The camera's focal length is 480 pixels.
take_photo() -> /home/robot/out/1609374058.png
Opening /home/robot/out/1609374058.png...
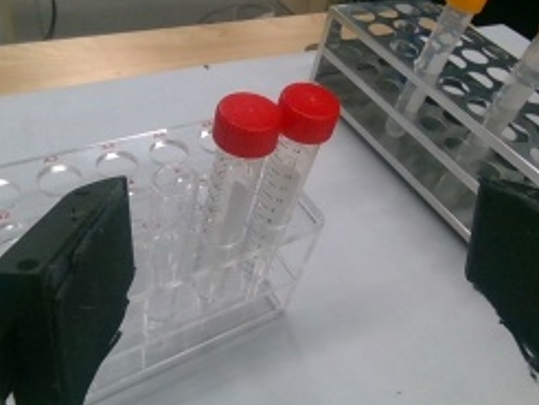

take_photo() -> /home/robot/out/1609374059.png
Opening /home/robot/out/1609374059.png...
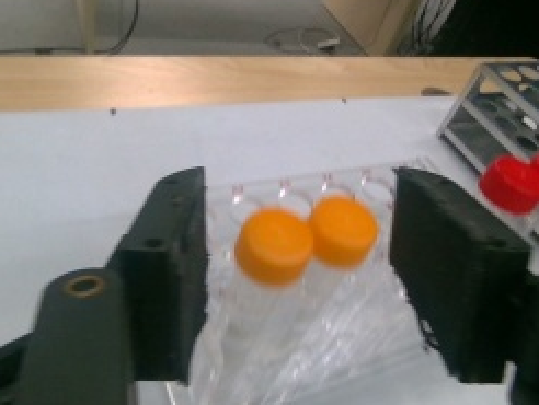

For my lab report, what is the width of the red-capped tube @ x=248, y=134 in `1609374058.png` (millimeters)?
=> 20 millimetres
